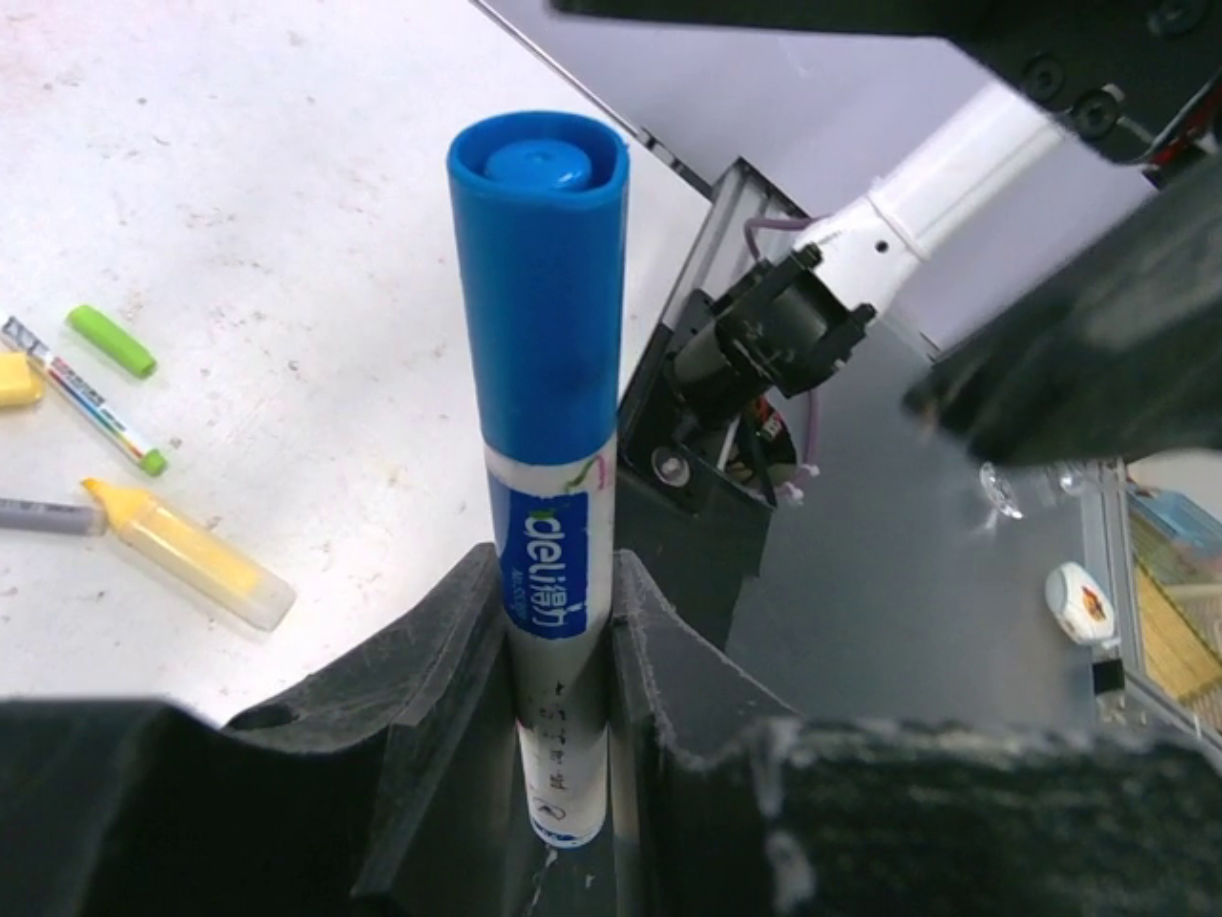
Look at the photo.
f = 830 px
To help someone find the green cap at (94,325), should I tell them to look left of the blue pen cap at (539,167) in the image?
yes

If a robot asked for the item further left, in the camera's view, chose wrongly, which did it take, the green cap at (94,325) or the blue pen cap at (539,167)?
the blue pen cap

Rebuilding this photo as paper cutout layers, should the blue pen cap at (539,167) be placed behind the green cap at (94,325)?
no

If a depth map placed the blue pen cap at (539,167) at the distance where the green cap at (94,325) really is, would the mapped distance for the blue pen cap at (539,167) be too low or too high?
too high

